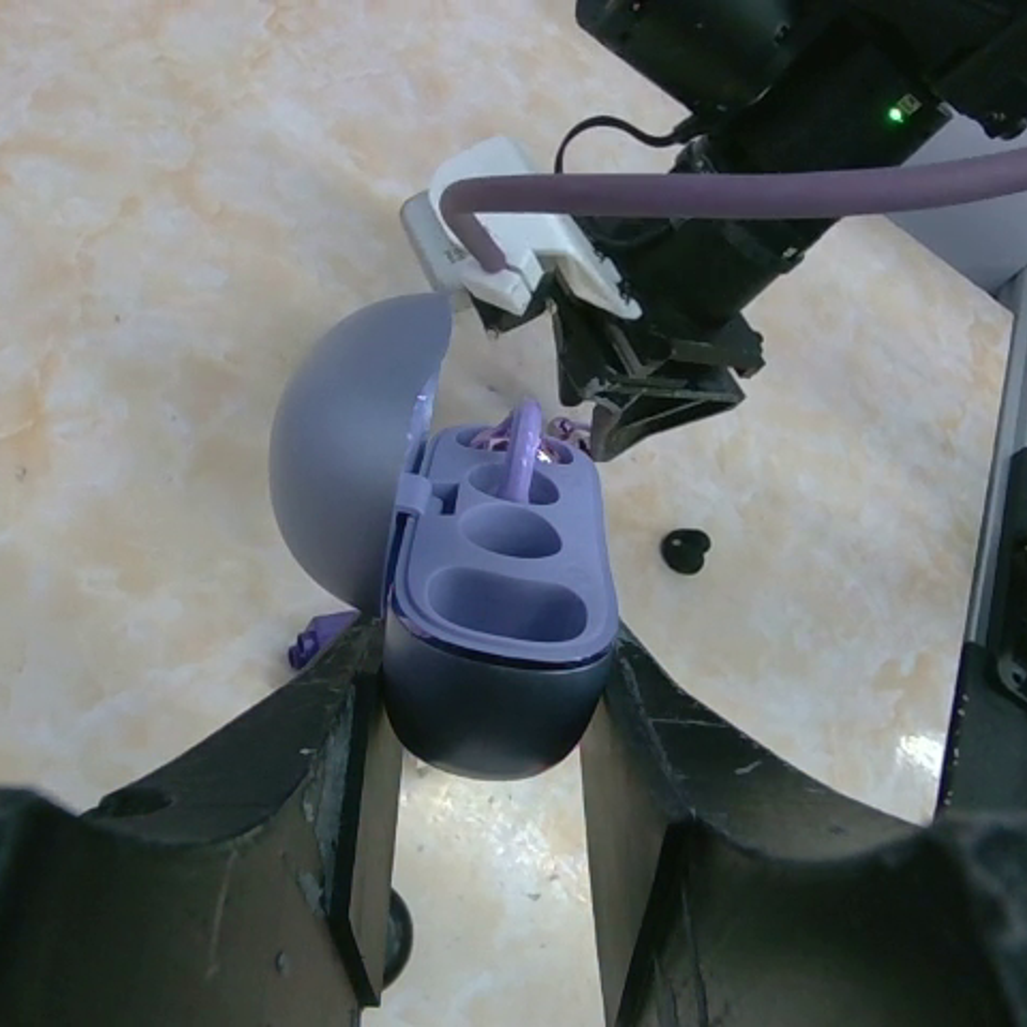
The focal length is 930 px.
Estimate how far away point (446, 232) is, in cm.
29.9
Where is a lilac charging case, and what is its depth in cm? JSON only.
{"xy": [482, 568], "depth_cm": 11.6}
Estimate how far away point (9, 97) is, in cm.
44.1
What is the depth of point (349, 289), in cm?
46.9
